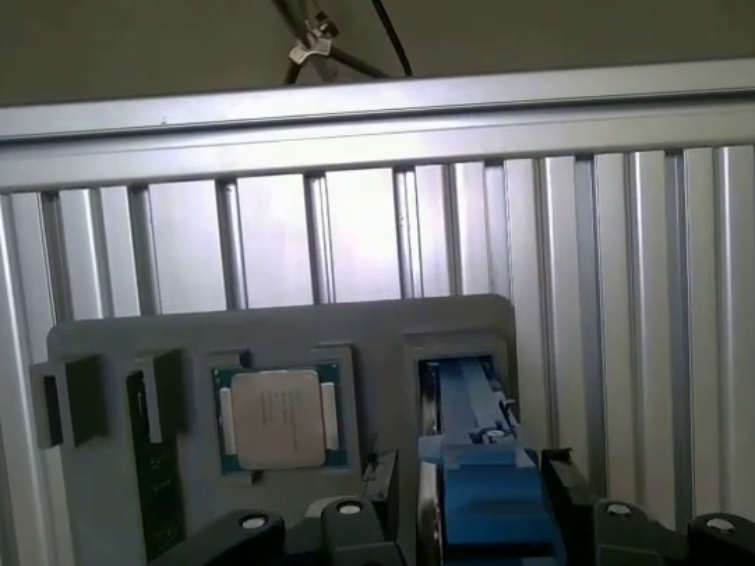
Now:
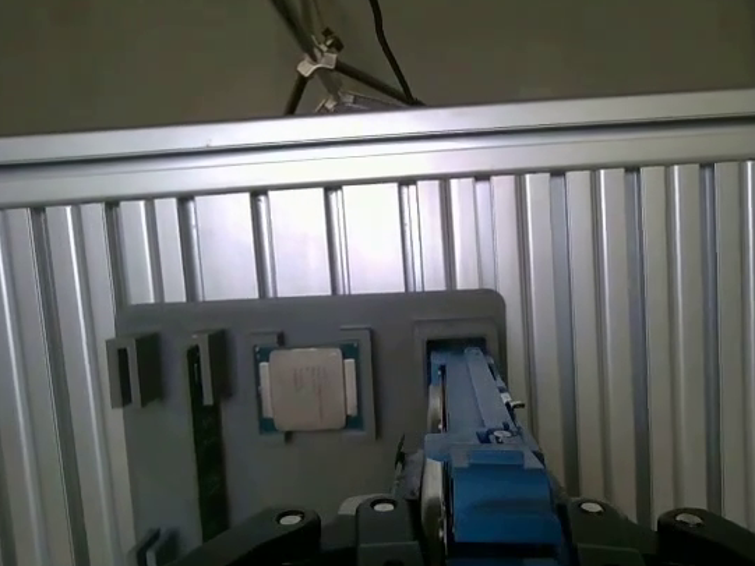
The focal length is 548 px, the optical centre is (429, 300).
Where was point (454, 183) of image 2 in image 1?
[459, 168]
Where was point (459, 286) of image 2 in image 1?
[465, 291]
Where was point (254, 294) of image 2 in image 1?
[222, 305]
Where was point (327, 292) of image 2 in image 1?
[308, 300]
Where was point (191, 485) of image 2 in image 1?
[142, 536]
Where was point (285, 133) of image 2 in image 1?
[255, 108]
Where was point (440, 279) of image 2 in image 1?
[443, 283]
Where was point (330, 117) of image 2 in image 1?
[308, 90]
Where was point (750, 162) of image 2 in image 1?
out of view
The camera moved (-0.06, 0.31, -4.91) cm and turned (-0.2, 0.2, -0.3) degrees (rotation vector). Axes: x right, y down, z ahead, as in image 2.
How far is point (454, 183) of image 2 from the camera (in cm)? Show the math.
In image 1: (459, 168)
Lens distortion: small
Without the rotation = (459, 168) rotated by (0.2, -0.2, 0.3) degrees = (458, 166)
Shift in y = 166 - 183 = -17 px
Pixels from centre = 166 - 300 = -134 px
Depth = (focal length * move down - pixels from centre * move ahead) / shift = (548 * 0.31 - (-134) * (-4.91)) / (-17) = (169.88 - 657.94) / (-17) = -488.06 / (-17) = 28.7 cm
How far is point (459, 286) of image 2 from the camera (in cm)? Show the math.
In image 1: (465, 291)
Lens distortion: small
Without the rotation = (465, 291) rotated by (0.2, -0.2, 0.3) degrees = (463, 289)
Shift in x = 463 - 459 = 4 px, too small to triangulate
Depth ≈ 29.4 cm
